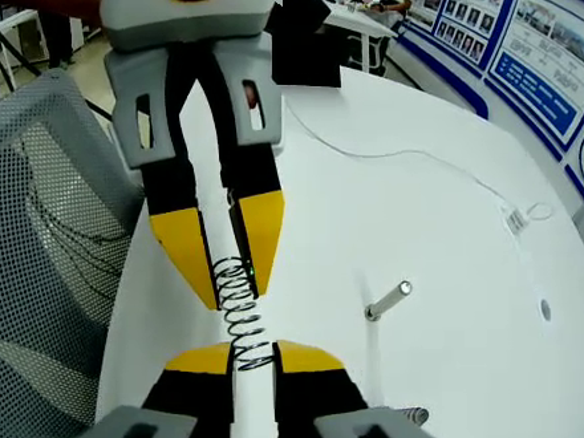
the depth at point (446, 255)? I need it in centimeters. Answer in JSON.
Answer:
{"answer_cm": 31.8}
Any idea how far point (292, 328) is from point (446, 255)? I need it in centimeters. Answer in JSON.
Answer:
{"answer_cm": 22.5}
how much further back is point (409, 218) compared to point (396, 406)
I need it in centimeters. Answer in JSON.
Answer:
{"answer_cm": 15.0}
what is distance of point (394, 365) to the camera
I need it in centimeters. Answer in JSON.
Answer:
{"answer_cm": 21.6}
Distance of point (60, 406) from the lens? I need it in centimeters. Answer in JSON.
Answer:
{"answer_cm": 14.2}
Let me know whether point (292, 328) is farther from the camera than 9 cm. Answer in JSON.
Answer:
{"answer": true}
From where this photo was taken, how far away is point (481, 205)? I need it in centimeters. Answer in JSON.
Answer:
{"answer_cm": 41.8}
